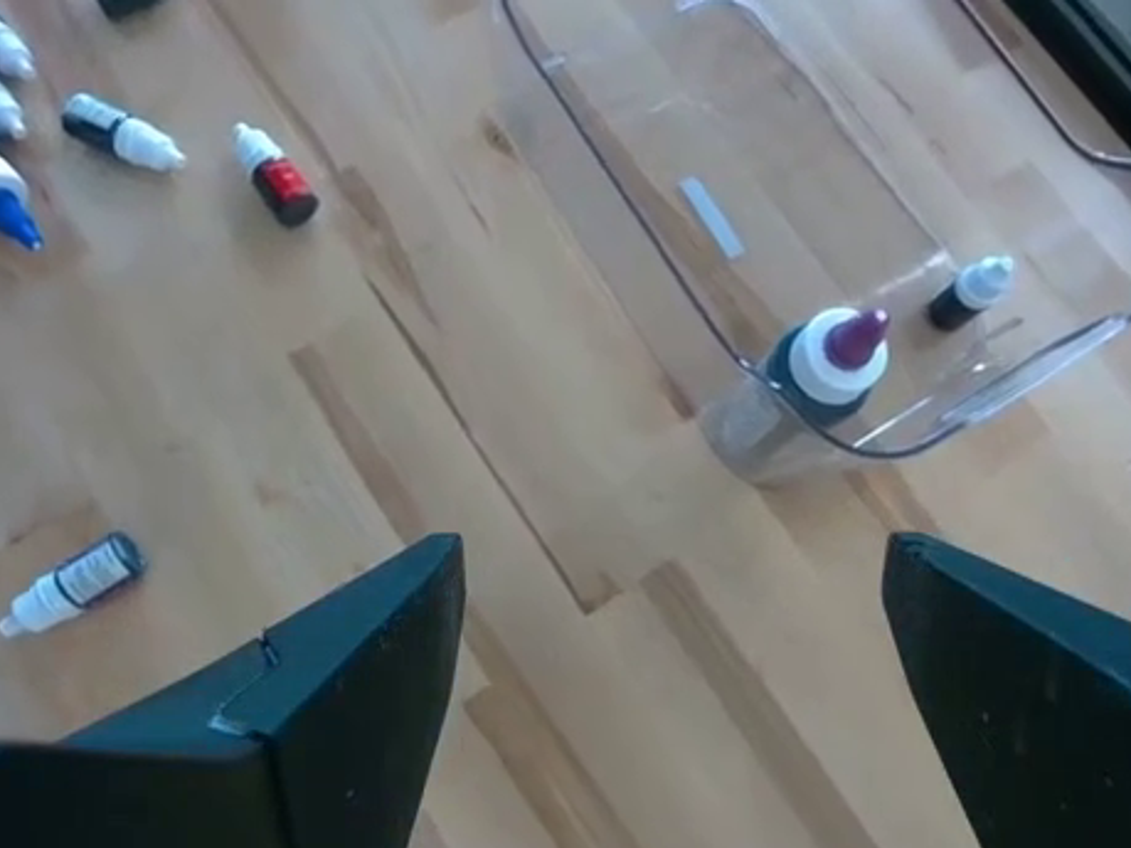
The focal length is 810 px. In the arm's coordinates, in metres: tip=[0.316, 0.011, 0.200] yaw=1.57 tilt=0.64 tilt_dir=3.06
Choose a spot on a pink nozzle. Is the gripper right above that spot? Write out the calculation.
Pink nozzle: pixel (853, 341)
Spot straight below the gripper: (611, 638)
Error right in the image ≈ 0.066 m
Error up in the image ≈ 0.081 m
Image right, in the arm's axes = (cos(yaw), sin(yaw)) = (cos(1.57), sin(1.57)) = (0.001, 1.000)
Image up, in the arm's axes = (-sin(yaw), cos(yaw)) = (-1.000, 0.001)
Move = error right × image right + error up × image up = 0.066 × (0.001, 1.000) + 0.081 × (-1.000, 0.001) = (-0.081, 0.066) m
Goal = tip + move = (0.316, 0.011) + (-0.081, 0.066) = (0.235, 0.077) m
Length of the move = √((-0.081)² + 0.066²) = 0.104 m
Lined up (within 0.02 m)? 0.104 ≥ 0.02, so no
